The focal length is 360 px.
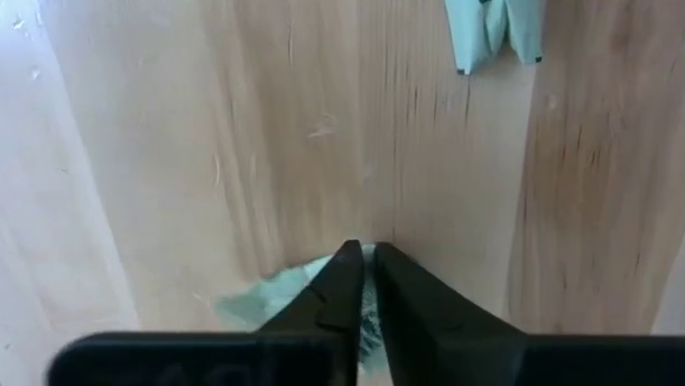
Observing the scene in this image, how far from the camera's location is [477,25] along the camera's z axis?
82 millimetres

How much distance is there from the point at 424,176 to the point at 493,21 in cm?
4.0

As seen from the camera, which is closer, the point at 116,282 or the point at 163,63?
the point at 163,63

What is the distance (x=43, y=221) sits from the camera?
12.5cm

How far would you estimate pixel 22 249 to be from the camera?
0.13m

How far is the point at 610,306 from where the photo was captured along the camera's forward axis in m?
0.11

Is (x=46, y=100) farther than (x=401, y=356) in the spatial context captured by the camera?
Yes

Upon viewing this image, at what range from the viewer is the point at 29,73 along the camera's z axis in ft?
0.35

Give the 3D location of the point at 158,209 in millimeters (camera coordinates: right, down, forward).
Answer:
(-60, 5, 116)

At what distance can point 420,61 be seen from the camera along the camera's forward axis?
9.0 centimetres

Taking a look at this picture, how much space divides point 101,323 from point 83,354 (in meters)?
0.13

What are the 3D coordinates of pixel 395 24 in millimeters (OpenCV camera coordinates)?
(13, -41, 88)

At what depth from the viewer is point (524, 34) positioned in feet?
0.26

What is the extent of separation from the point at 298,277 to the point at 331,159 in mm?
41

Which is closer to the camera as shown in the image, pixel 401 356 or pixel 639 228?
pixel 401 356

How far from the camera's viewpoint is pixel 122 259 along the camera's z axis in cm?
12.6

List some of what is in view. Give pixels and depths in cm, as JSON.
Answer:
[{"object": "pale green Stevia packet", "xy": [275, 299], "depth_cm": 12.2}]

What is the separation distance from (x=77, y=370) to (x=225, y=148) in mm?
77
